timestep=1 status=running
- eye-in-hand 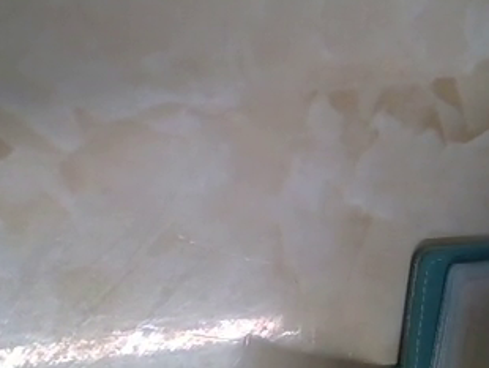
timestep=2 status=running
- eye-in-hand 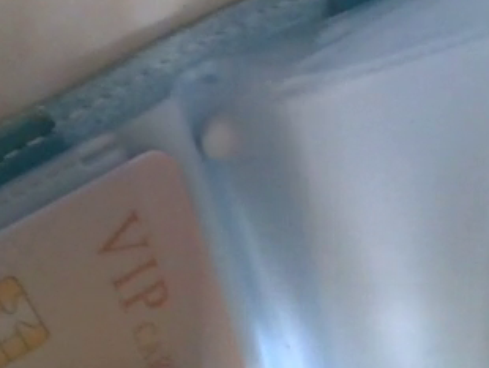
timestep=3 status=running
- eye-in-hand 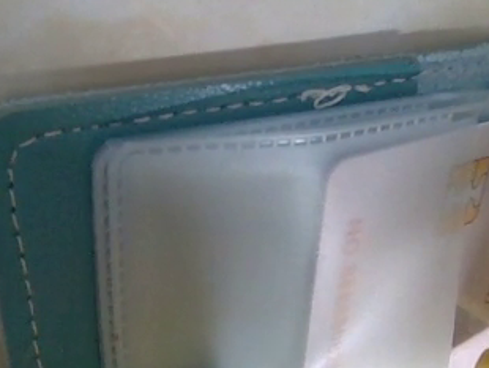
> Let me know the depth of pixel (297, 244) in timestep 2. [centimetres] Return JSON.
{"value_cm": 8.9}
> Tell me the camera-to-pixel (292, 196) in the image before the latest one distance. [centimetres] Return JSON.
{"value_cm": 8.5}
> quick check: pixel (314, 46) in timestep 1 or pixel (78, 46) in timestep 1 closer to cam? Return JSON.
{"value": "pixel (78, 46) in timestep 1"}
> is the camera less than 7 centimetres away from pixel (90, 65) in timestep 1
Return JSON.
{"value": false}
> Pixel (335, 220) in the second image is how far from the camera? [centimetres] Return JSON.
{"value_cm": 8.9}
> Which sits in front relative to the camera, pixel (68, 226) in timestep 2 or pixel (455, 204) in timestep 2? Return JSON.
{"value": "pixel (68, 226) in timestep 2"}
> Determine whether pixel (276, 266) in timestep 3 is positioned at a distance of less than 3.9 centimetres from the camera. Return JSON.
{"value": false}
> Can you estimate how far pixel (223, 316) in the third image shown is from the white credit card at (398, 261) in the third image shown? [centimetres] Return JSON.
{"value_cm": 3.0}
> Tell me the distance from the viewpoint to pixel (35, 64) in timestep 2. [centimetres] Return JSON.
{"value_cm": 7.1}
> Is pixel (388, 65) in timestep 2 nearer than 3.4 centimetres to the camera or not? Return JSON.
{"value": false}
